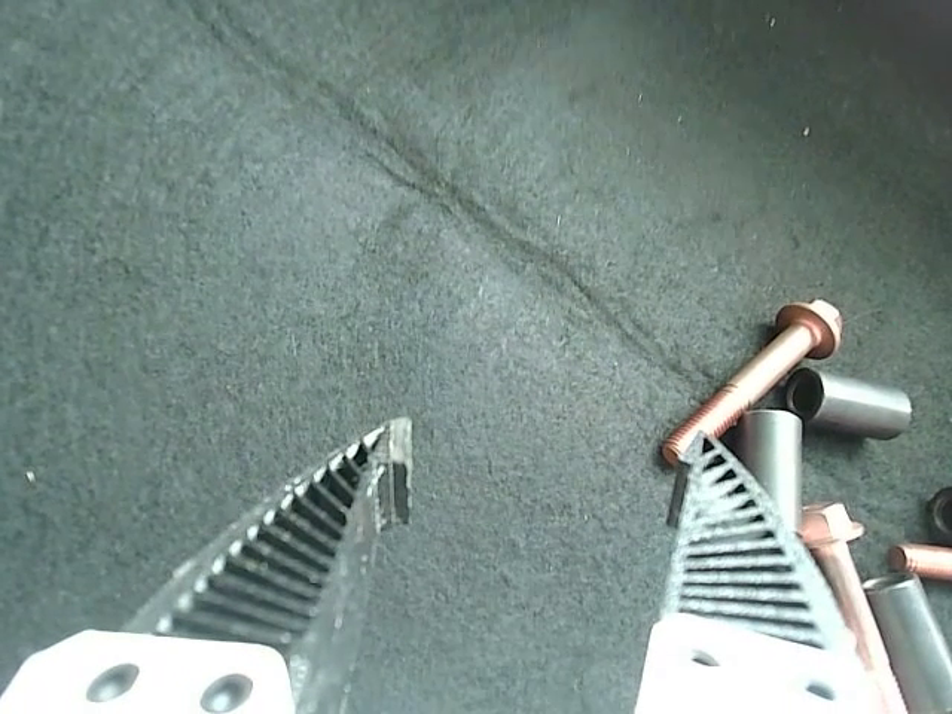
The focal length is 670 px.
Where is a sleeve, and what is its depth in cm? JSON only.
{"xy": [848, 402], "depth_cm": 19.2}
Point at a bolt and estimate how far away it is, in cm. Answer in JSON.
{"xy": [751, 380], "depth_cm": 19.0}
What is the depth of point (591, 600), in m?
0.165
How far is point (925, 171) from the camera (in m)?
0.259
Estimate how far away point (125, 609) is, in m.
0.136
